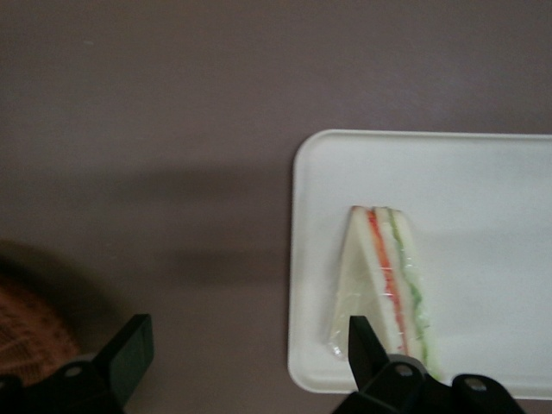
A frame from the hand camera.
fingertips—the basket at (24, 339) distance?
I estimate 9.5 in.
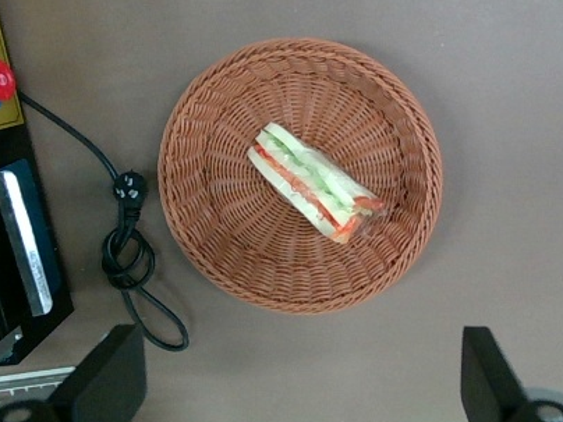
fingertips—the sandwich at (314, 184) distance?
I estimate 13.8 in.
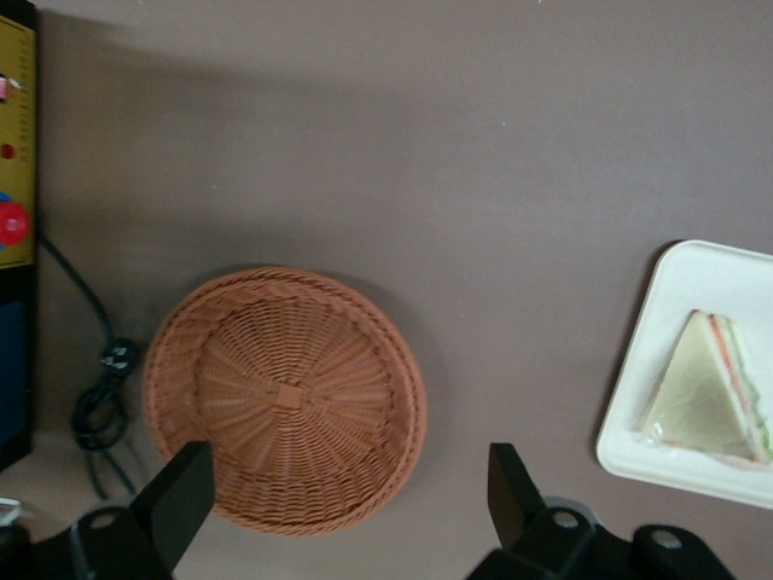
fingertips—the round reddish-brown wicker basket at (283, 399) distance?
I estimate 14.5 in.
